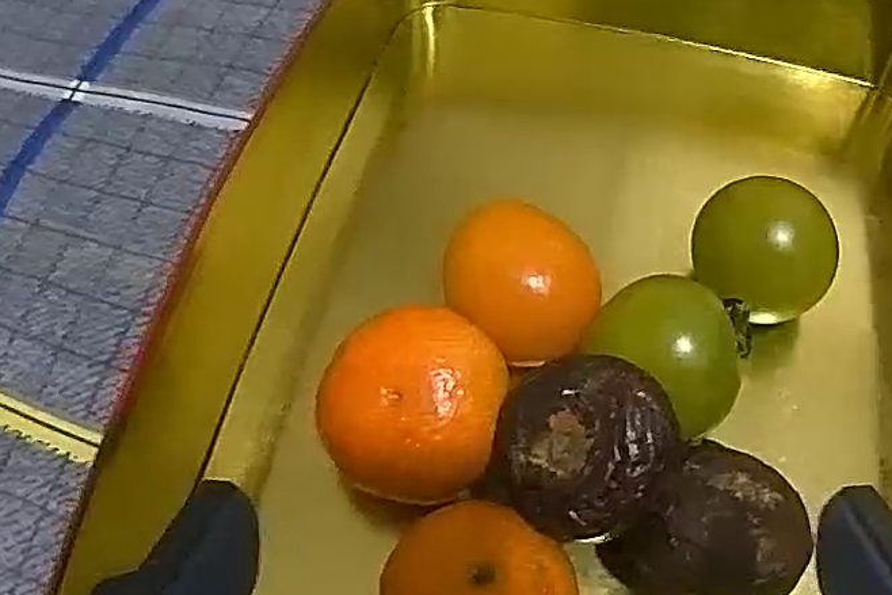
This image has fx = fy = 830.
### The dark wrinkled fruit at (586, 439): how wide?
3.2 cm

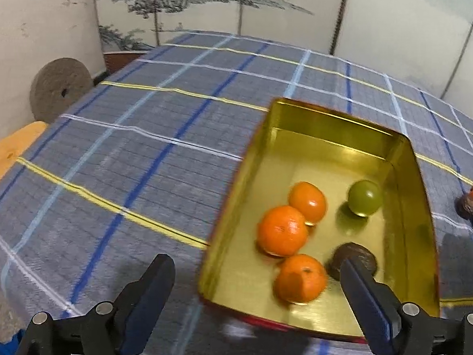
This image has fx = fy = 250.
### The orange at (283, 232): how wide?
3.9 cm

